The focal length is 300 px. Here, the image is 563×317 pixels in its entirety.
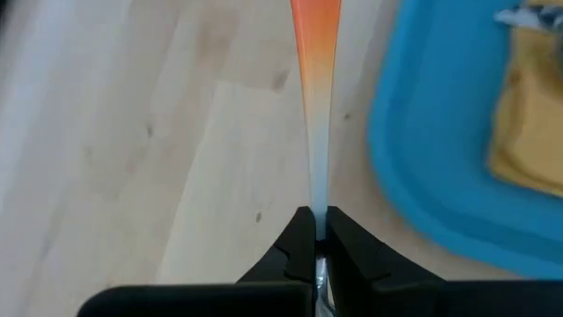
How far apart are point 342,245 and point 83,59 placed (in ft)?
0.831

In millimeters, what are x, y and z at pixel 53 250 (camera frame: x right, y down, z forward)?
(-165, 67, 217)

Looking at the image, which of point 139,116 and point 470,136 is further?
point 139,116

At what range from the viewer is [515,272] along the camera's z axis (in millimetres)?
142

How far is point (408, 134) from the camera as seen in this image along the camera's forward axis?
17.7 cm

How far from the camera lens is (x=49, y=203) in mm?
223

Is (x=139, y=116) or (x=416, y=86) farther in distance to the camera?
(x=139, y=116)

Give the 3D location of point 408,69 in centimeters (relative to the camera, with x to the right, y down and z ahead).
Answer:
(7.6, -5.3, 17.8)

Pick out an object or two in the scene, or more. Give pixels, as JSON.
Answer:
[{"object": "orange-handled utensil", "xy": [314, 96]}]

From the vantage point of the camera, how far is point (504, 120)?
0.510 feet

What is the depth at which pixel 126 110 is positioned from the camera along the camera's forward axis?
22.1 cm

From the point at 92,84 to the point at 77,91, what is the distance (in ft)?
0.045

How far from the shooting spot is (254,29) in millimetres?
210

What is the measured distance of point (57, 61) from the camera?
241 millimetres

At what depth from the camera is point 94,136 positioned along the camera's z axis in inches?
8.81

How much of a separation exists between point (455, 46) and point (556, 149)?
7.8 centimetres

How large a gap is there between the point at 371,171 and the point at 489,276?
0.084m

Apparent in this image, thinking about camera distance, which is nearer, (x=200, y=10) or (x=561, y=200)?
(x=561, y=200)
